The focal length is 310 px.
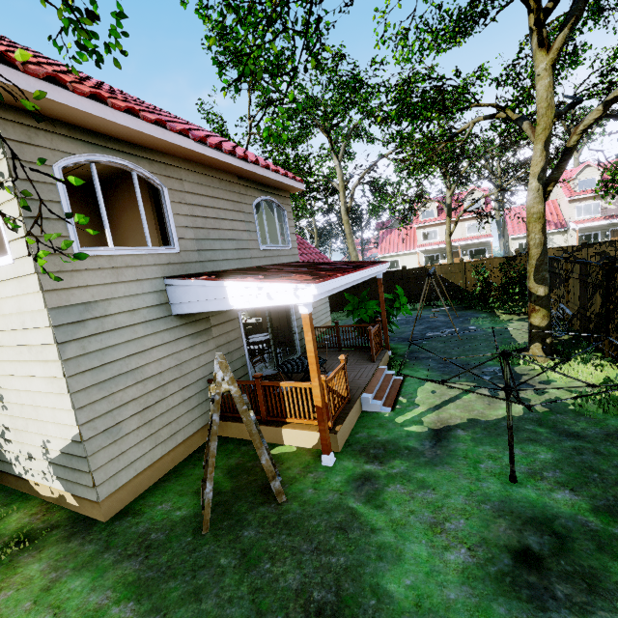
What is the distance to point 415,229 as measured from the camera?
4162 cm

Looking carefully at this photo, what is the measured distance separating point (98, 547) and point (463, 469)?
5.43m

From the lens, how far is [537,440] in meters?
5.18

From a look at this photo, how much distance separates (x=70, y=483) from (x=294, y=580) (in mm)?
3990

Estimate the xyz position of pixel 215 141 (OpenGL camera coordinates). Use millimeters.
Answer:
(-2244, 4035, -7441)

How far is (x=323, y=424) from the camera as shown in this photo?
5.25 m

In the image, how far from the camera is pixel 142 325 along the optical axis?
5.56m

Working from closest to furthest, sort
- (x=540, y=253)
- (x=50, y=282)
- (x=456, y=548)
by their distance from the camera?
(x=456, y=548), (x=50, y=282), (x=540, y=253)

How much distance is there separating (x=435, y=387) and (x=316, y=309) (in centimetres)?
817

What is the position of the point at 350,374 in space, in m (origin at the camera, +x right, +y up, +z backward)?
(1.11, -1.76, -8.37)

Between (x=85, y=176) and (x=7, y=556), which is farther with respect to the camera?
(x=85, y=176)

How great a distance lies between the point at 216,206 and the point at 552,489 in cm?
815

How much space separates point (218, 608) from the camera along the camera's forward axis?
329cm

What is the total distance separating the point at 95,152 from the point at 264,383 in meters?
4.95

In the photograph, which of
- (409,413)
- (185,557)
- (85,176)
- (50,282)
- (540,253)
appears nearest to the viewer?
(185,557)

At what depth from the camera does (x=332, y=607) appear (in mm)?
3139

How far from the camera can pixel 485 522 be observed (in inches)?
151

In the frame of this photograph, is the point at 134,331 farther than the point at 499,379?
No

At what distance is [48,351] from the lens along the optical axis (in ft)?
14.7

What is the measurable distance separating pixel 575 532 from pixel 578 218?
39682 millimetres

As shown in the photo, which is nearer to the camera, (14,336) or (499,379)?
(14,336)

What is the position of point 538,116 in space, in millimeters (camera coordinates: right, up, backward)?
(5343, 4488, -7199)

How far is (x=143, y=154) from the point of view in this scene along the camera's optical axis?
5809 mm
